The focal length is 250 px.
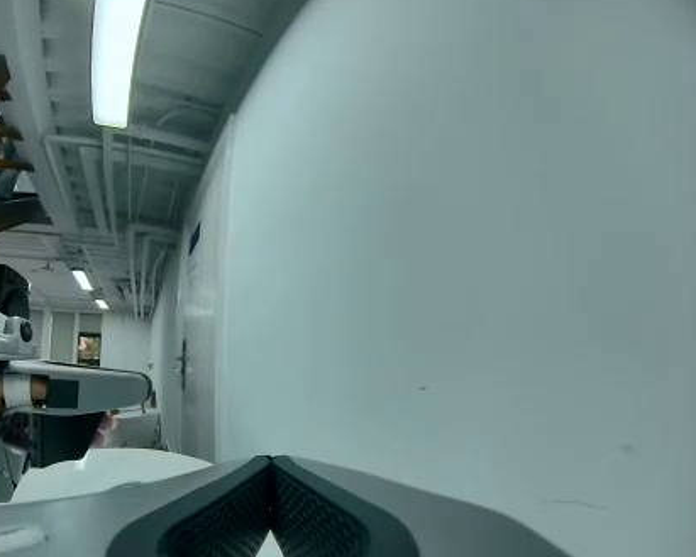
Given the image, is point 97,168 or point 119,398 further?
point 97,168

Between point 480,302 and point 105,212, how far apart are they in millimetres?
2593

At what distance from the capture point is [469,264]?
0.261 metres

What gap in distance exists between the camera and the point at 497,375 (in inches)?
8.61

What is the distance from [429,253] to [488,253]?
0.065 m

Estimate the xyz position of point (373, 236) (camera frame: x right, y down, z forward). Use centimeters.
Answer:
(3.5, -5.7, 36.2)

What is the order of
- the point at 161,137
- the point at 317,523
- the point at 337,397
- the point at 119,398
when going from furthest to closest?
the point at 161,137 → the point at 337,397 → the point at 119,398 → the point at 317,523

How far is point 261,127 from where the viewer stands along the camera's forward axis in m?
0.752

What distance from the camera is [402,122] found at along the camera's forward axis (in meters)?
0.350

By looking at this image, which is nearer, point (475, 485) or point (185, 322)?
point (475, 485)

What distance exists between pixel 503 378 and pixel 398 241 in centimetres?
19.0

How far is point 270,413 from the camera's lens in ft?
1.559

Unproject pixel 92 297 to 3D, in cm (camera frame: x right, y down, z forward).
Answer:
(-352.7, 8.0, 248.5)

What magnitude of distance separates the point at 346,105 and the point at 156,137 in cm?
132.2

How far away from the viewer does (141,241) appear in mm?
1985

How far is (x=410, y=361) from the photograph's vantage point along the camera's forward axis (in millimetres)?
285

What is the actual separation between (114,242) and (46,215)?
722mm

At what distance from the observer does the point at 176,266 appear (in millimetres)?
1806

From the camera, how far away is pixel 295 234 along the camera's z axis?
0.511m

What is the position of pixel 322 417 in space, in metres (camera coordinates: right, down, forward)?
(-0.032, 0.216, 0.365)

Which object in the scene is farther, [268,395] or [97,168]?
[97,168]

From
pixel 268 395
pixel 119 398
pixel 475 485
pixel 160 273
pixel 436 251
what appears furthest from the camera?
pixel 160 273

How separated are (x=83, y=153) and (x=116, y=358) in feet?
10.308
